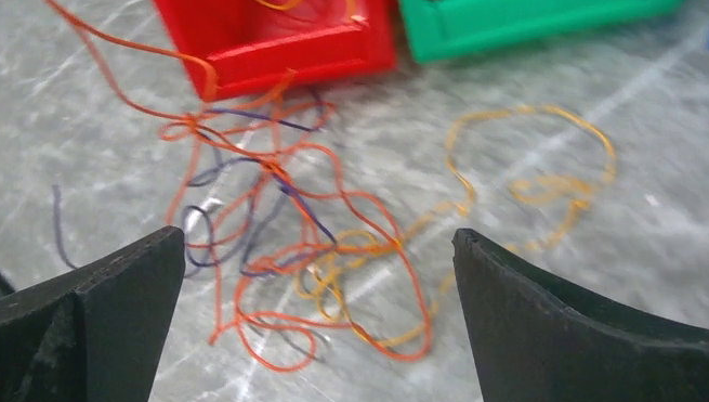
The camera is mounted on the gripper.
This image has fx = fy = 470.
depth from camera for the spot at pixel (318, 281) 10.3 inches
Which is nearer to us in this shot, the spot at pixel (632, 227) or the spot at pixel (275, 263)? the spot at pixel (632, 227)
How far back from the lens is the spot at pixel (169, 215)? 11.8 inches
